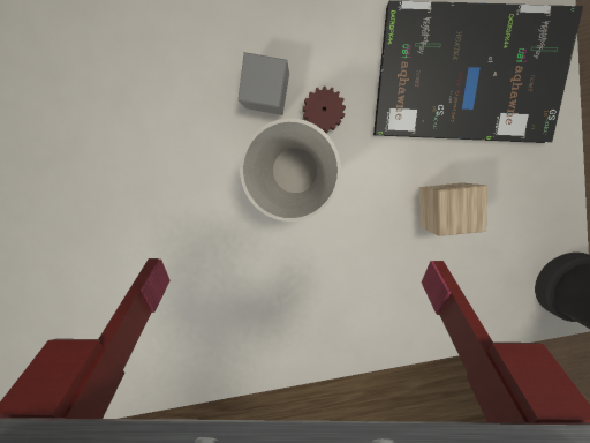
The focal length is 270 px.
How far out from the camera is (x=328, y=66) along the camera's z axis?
12.52 inches

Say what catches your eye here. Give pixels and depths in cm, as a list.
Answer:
- cube (453, 209): 29.3 cm
- block (264, 83): 28.3 cm
- gear (325, 104): 31.1 cm
- book (474, 69): 30.3 cm
- cup (290, 170): 33.9 cm

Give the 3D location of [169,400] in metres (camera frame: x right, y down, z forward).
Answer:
(-0.197, 0.282, 0.420)

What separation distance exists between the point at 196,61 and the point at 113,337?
1.117 ft

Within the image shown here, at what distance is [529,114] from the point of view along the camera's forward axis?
1.015 feet

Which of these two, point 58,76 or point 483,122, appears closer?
point 483,122

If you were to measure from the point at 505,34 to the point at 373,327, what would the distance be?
38.6 centimetres

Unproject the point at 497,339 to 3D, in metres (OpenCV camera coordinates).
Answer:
(0.285, 0.167, 0.377)

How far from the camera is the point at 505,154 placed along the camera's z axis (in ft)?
1.079

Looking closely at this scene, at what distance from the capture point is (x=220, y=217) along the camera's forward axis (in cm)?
35.9

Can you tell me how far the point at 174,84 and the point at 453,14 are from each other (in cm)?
32.9

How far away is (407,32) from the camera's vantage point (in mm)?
298

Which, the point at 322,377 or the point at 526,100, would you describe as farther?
the point at 322,377

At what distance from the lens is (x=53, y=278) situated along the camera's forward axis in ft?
1.271

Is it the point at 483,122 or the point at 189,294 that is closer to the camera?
the point at 483,122

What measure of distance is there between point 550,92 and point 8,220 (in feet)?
2.325

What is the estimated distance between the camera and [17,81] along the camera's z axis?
0.336 meters

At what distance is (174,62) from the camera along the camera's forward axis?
0.324 metres
